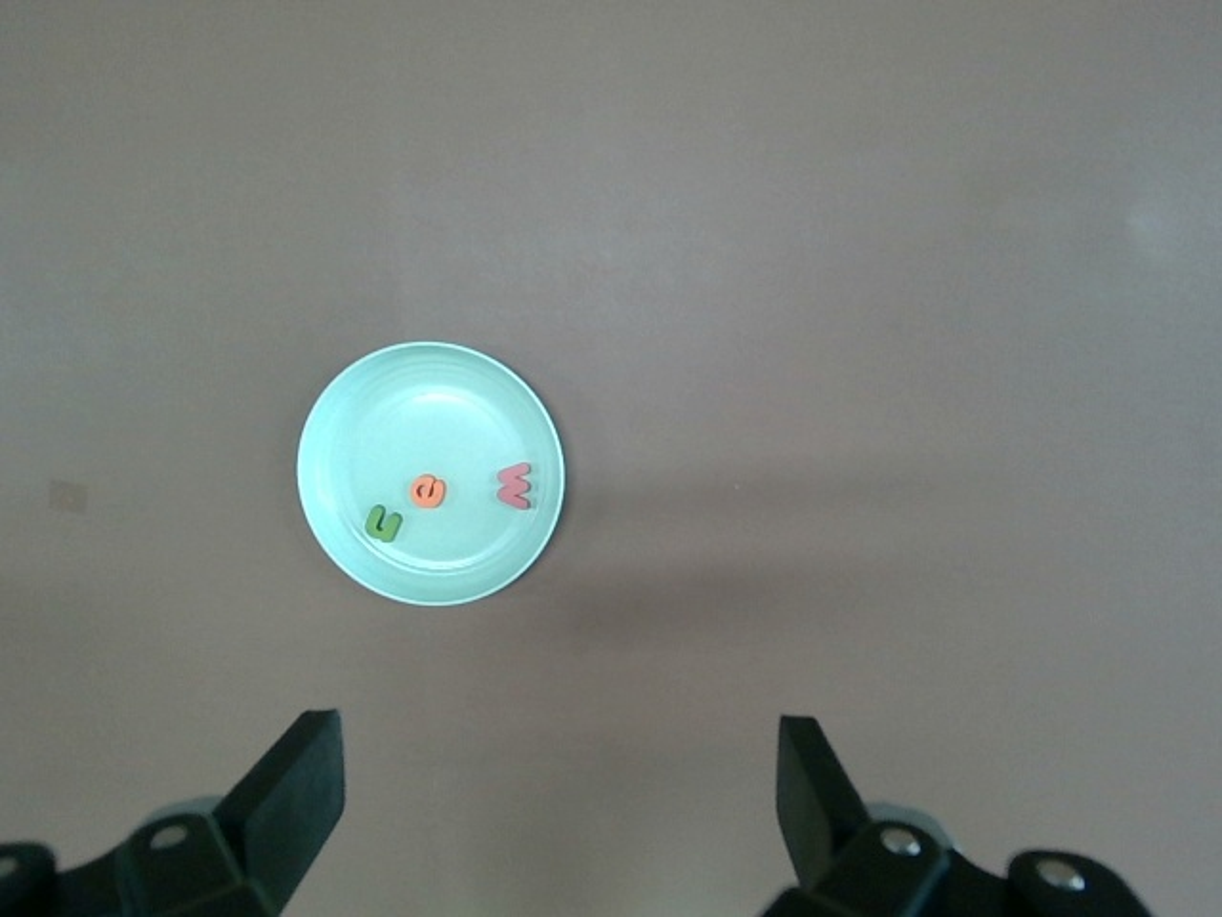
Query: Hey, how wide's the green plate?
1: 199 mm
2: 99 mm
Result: 1
